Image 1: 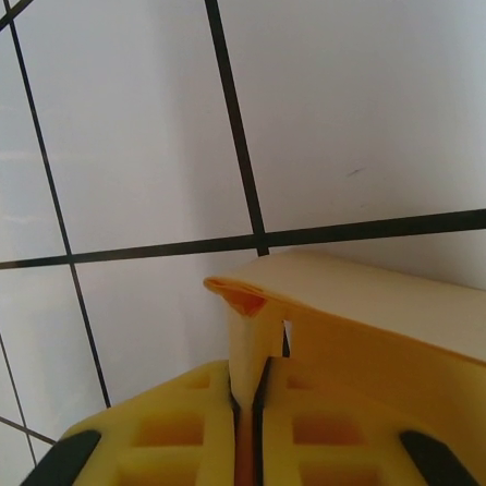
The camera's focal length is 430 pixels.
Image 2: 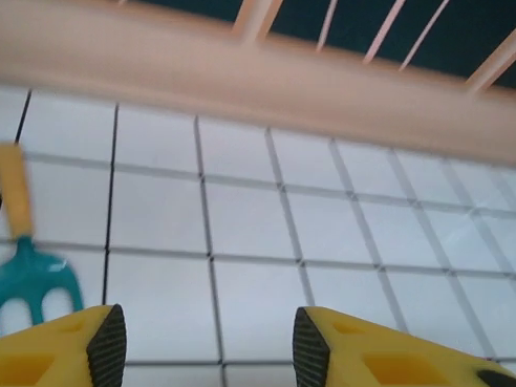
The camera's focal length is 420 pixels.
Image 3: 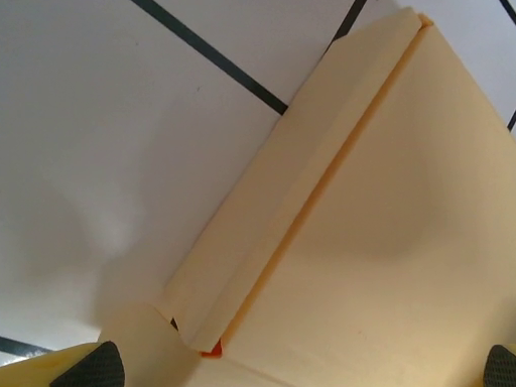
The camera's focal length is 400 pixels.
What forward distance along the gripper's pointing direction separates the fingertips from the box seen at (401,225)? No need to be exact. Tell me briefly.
Around 0.03m to go.
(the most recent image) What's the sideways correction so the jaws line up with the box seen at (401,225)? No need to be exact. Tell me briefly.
About 0.03m to the right, I think.
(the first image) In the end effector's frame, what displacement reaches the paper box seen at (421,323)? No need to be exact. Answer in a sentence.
The paper box seen at (421,323) is 0.03m to the right, 0.02m up and 0.01m back.
